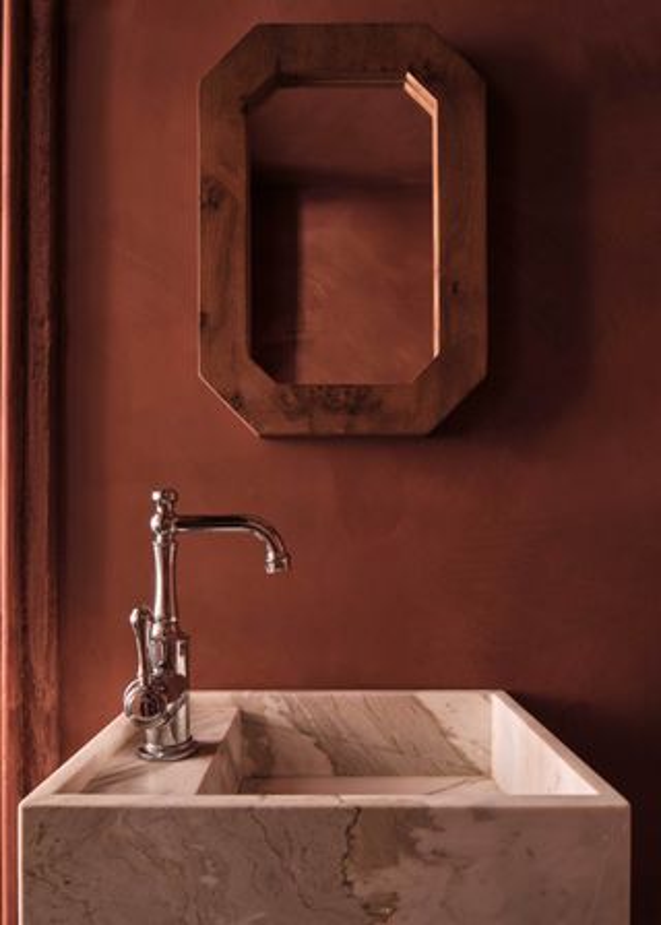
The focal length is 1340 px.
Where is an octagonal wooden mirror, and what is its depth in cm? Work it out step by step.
Pixel: (341, 228)
Edges: (341, 25), (341, 434)
Apparent span = 434 − 25 = 409 px
Physical span ≈ 43.4 cm
Distance = focal length × physical span ÷ apparent span = 1340 × 43.4 ÷ 409 = 142.2 cm
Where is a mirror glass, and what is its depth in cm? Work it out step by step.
Pixel: (341, 234)
Edges: (339, 83), (343, 383)
Apparent span = √((343 − 339)² + (383 − 83)²) = 300 px
Physical span ≈ 31.9 cm
Distance = focal length × physical span ÷ apparent span = 1340 × 31.9 ÷ 300 = 142.5 cm
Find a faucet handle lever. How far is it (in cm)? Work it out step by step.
Pixel: (145, 684)
Edges: (139, 608), (147, 727)
Apparent span = √((147 − 139)² + (727 − 608)²) = 119 px
Physical span ≈ 10.7 cm
Distance = focal length × physical span ÷ apparent span = 1340 × 10.7 ÷ 119 = 120.5 cm
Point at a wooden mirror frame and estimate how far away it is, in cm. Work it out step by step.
Pixel: (449, 228)
Edges: (341, 434), (345, 25)
Apparent span = √((345 − 341)² + (434 − 25)²) = 409 px
Physical span ≈ 43.2 cm
Distance = focal length × physical span ÷ apparent span = 1340 × 43.2 ÷ 409 = 141.5 cm
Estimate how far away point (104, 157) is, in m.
1.446
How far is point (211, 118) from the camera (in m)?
1.423
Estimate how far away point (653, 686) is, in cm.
142.5
